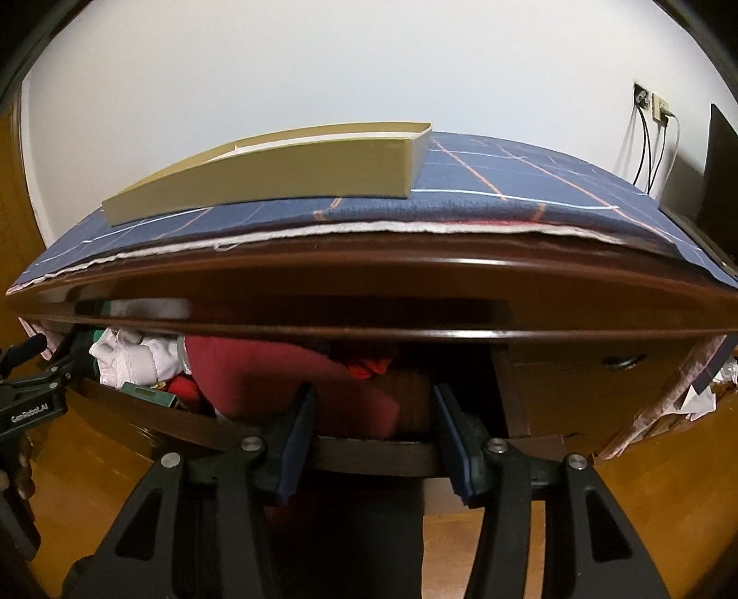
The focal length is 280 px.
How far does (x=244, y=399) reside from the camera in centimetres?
12.0

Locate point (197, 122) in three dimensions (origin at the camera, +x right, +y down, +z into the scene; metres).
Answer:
(-0.378, -0.414, 0.422)

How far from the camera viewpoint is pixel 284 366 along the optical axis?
0.404 feet

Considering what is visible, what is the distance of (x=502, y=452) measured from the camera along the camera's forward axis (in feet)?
0.221

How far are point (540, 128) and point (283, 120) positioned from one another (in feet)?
1.942

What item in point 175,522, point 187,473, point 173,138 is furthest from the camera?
point 173,138

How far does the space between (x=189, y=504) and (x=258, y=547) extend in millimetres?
30

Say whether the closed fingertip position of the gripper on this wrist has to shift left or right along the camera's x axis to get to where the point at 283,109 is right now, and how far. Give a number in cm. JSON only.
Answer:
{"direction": "left", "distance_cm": 18.2}

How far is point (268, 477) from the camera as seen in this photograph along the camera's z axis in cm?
6.0

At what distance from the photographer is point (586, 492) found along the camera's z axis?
46mm

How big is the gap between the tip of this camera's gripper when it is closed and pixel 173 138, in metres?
0.693

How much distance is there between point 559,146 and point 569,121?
82mm

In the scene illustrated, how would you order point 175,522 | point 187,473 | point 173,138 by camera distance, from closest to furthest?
point 175,522 < point 187,473 < point 173,138

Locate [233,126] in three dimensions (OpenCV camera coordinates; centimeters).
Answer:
(-29.3, -39.6, 45.3)

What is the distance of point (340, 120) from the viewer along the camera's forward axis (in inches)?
18.95

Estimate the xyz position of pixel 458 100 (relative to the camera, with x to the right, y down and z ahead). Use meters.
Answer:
(0.182, -0.454, 0.457)

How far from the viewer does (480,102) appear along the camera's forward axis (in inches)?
18.04

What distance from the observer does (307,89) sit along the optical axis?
424 millimetres

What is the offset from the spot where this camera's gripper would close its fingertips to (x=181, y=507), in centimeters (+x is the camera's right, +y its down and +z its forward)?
(-4.7, 1.0, -8.4)

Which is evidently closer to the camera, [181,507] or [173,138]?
[181,507]

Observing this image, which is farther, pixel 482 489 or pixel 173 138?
pixel 173 138

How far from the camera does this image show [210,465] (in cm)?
6.4

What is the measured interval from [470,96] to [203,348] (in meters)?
0.651

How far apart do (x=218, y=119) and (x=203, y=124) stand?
38mm

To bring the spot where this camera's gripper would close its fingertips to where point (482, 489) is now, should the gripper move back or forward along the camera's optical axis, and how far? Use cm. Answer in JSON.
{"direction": "back", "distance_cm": 6.9}

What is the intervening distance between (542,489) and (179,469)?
9.9 centimetres
